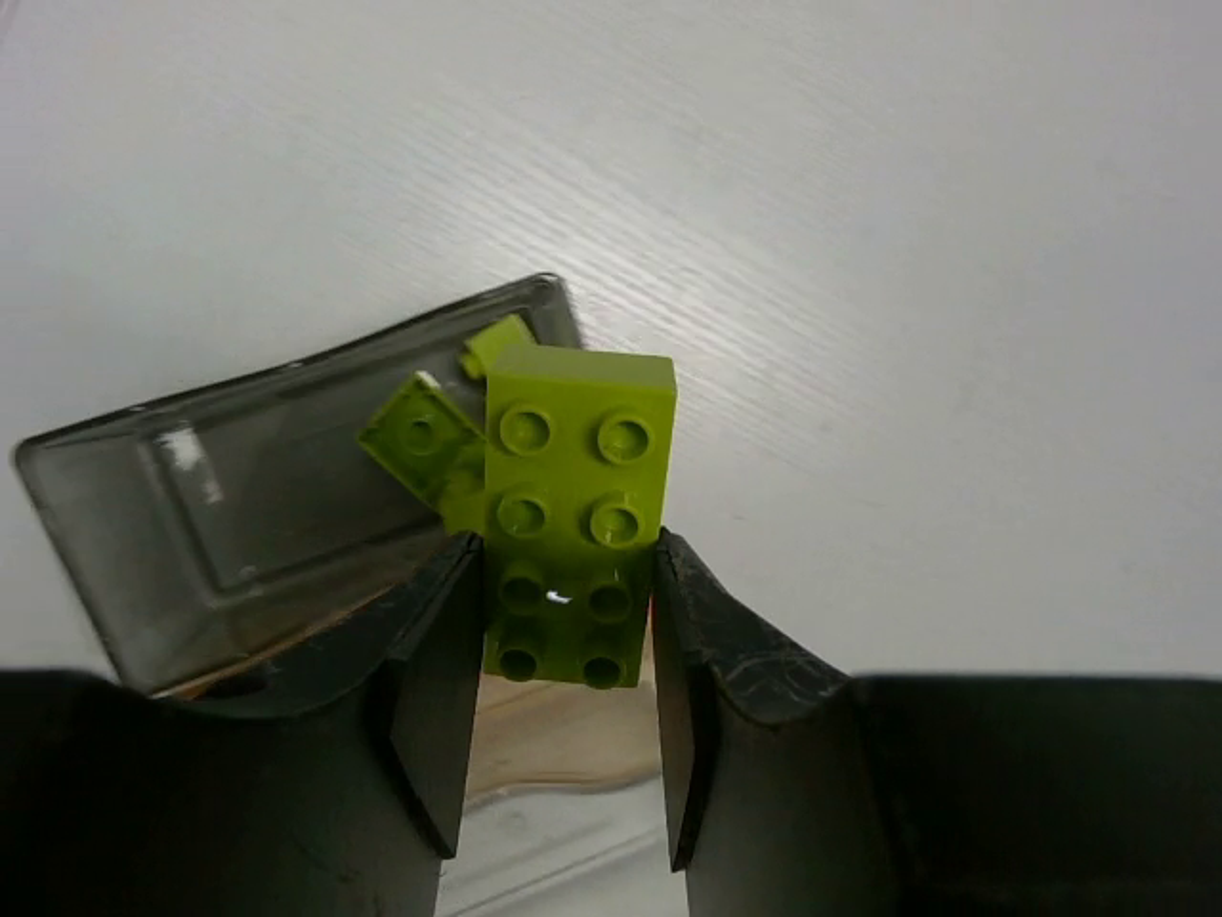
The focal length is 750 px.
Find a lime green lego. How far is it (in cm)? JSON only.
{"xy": [579, 419], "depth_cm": 12.3}
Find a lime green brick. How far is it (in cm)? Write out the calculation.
Location: (417, 438)
Endpoints: (410, 489), (474, 426)
Size in the image = √((474 − 410)² + (489 − 426)²) = 90 px
Actual size ≈ 3.1 cm
Depth = focal length × actual size ÷ size in the image = 750 × 3.1 ÷ 90 = 25.8 cm
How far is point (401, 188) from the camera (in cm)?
27.0
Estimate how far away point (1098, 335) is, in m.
0.33
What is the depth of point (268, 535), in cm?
27.8
